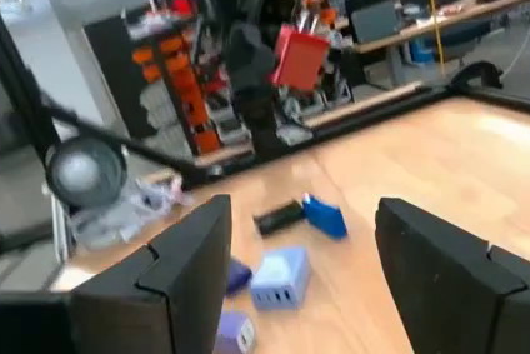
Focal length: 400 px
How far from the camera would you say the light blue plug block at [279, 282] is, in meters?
Somewhere near 0.363 m.

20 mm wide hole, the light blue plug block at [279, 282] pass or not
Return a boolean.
False

